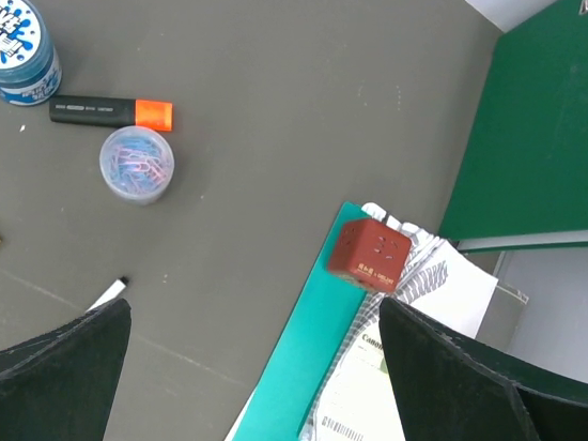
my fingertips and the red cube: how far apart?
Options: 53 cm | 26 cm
26 cm
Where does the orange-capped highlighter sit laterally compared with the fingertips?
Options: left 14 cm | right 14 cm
left 14 cm
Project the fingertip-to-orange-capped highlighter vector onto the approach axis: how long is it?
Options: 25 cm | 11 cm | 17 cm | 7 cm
25 cm
